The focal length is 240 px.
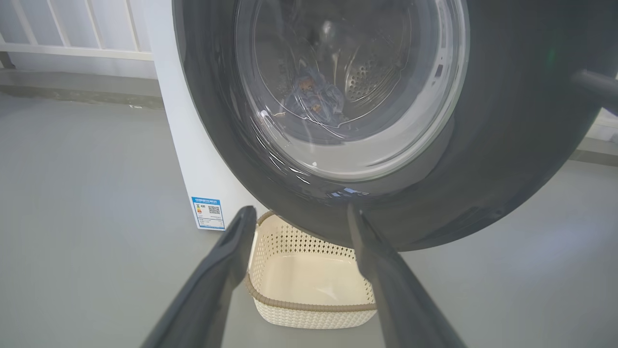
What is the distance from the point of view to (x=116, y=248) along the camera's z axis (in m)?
0.563

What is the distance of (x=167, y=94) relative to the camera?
0.409 meters

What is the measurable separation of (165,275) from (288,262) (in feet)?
0.920

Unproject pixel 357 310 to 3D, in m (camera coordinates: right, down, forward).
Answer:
(0.078, 0.227, 0.378)

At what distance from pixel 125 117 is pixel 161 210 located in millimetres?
642

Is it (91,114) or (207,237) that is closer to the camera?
(207,237)

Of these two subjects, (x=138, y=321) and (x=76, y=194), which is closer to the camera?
(x=138, y=321)

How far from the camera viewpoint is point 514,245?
684 mm

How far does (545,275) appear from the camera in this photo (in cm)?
60.5

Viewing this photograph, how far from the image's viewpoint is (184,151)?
18.65 inches

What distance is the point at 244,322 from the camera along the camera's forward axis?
46.7 cm

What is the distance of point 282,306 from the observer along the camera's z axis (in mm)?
373

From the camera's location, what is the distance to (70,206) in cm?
64.0

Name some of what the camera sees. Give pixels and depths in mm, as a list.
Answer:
- blue label (208,213): 583 mm
- basket (299,305): 372 mm
- big white front-loading washing machine (193,159): 485 mm
- floor (73,241): 558 mm

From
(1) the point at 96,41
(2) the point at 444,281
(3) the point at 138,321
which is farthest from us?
(1) the point at 96,41

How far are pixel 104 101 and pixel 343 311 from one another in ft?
4.522

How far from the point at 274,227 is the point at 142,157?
616 mm

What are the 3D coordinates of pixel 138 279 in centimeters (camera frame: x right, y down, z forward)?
(-37.5, 24.3, 51.1)
